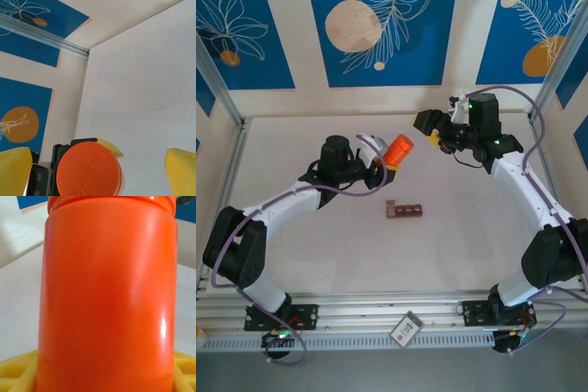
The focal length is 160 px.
the orange cap @ [89, 170] vs pixel [156, 15], which is further away
A. pixel [156, 15] B. the orange cap @ [89, 170]
A
Which one's nearer, pixel [96, 168] or pixel [66, 145]?
A. pixel [96, 168] B. pixel [66, 145]
A
If I'm looking through this camera, how far away is pixel [47, 90]?
A. 41.4 cm B. 145.2 cm C. 77.6 cm
C
I need to know which of pixel [155, 95] and pixel [95, 58] is farther from the camera.
A. pixel [155, 95] B. pixel [95, 58]
B
How far is pixel [107, 115] from me, looking through this camera?
A. 102.1 cm B. 33.9 cm C. 58.8 cm
C
